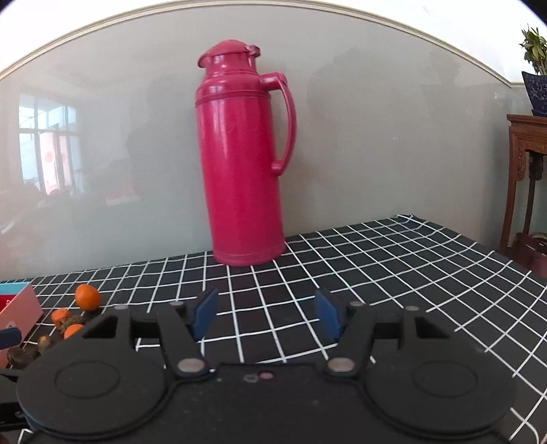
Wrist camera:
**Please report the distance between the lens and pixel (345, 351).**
approx. 0.061 m

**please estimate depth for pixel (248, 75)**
approx. 0.338 m

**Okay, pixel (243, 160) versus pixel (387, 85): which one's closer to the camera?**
pixel (243, 160)

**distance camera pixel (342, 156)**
approx. 0.525 m

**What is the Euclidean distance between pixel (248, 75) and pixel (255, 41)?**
approx. 0.170 m

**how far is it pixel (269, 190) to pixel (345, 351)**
approx. 0.353 m

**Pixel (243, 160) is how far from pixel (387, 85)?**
approx. 0.436 m

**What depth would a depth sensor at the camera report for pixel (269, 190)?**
approx. 0.399 m

